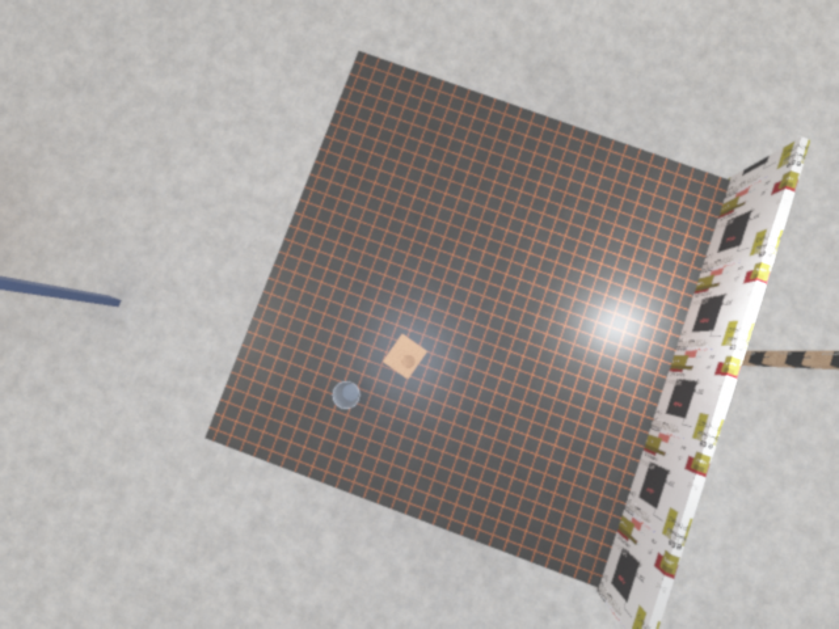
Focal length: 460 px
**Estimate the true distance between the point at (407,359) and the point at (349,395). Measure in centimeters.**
16.8

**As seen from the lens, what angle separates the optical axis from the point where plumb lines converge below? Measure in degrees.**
5

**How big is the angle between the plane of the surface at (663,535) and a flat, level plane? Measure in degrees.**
90

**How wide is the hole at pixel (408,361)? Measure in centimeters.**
3.3

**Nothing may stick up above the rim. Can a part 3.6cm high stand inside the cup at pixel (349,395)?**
Yes

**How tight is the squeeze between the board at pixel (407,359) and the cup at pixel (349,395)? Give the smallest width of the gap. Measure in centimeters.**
8.6

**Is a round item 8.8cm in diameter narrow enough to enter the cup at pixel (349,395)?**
No

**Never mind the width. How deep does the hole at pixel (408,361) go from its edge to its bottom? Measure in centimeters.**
1.0

